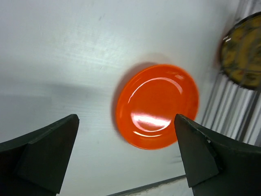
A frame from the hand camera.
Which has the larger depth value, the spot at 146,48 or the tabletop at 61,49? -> the spot at 146,48
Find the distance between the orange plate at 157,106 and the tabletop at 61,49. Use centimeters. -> 17.7 centimeters
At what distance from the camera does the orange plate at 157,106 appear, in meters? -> 0.286 meters
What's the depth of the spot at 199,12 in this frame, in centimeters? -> 28.2 centimeters
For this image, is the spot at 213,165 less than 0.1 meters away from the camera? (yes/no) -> yes
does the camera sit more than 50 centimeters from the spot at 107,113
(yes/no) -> no
